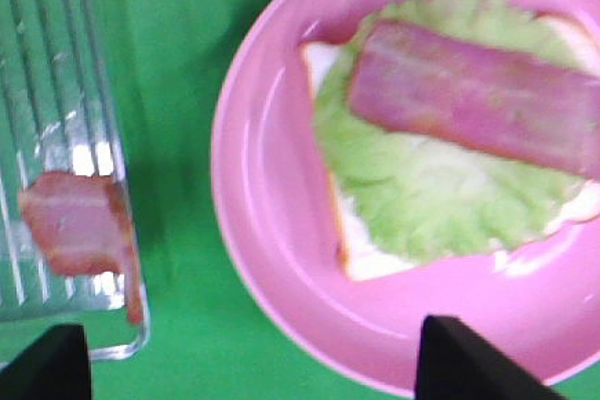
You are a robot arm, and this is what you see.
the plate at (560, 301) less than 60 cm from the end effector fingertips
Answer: Yes
